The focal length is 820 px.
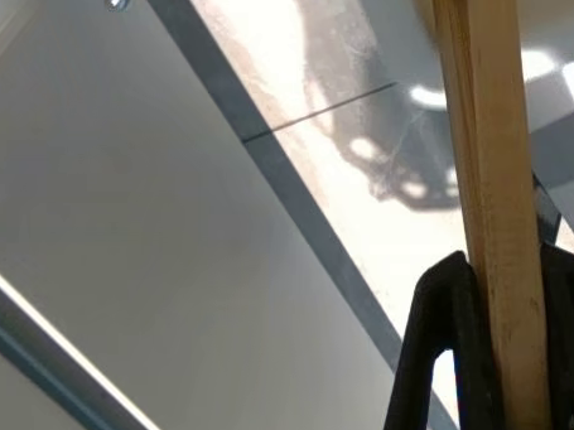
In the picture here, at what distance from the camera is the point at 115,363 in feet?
1.583

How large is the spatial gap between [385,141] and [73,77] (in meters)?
0.363

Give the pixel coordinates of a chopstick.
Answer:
(490, 102)

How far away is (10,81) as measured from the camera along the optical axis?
51.1 centimetres

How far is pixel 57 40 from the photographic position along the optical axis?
1.882ft

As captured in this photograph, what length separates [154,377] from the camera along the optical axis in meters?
0.509

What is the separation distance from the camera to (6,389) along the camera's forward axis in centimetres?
40.5

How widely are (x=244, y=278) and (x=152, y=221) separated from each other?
11.7 centimetres

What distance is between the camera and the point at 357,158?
0.866 metres

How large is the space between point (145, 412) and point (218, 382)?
93 mm

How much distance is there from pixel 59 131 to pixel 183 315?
137mm

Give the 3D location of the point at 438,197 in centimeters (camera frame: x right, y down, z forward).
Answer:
(16.1, -2.0, 87.9)

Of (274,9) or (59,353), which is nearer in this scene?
(59,353)

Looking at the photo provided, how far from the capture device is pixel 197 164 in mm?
683

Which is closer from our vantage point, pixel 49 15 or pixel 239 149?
pixel 49 15

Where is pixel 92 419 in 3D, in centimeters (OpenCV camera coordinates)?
(-10.0, 10.7, 44.5)

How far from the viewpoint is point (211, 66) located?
78.7cm

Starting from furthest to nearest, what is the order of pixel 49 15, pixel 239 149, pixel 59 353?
pixel 239 149
pixel 49 15
pixel 59 353
